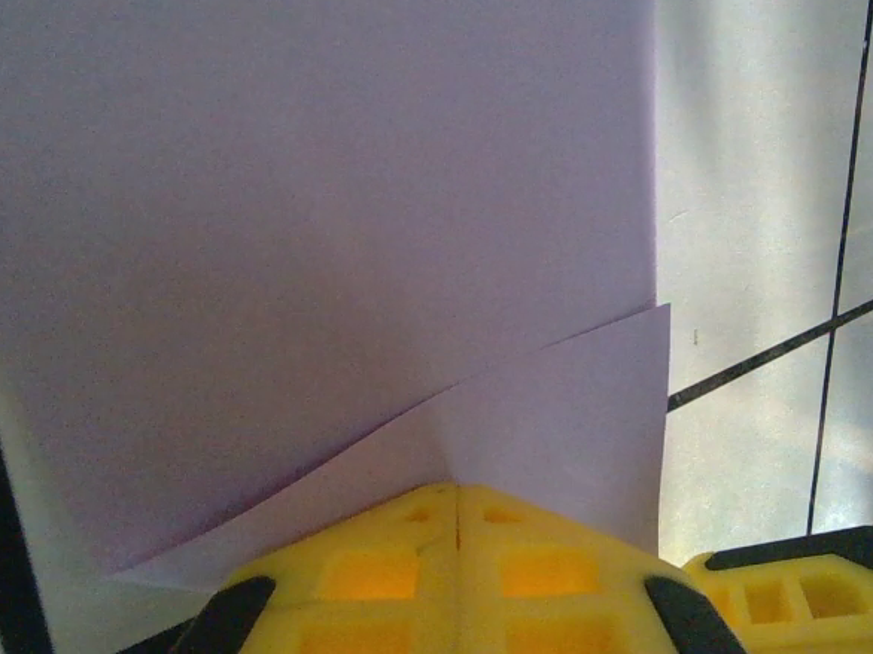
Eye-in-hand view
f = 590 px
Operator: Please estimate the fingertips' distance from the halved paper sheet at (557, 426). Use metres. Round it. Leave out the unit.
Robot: 0.03
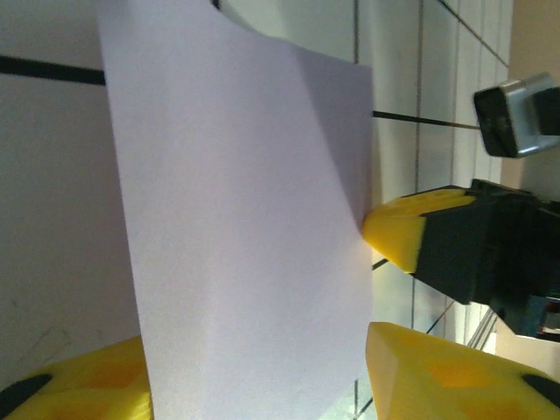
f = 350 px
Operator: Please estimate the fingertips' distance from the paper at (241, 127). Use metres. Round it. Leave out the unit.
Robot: 0.08
